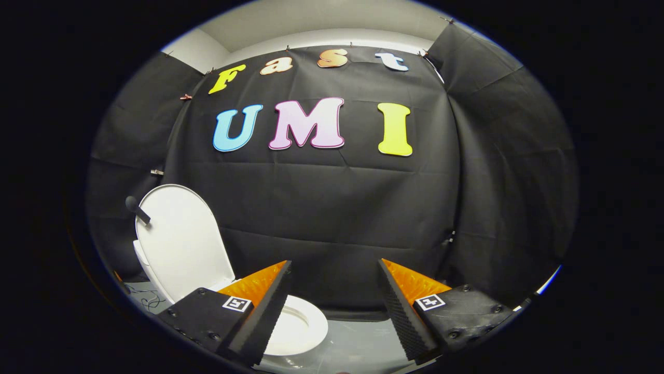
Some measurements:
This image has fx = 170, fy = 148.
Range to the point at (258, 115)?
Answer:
Around 80.0 cm.
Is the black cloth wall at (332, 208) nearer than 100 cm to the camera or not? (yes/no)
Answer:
yes
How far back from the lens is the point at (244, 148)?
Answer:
That's 78.4 cm.
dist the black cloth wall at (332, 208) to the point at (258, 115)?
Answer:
Approximately 72.5 cm.
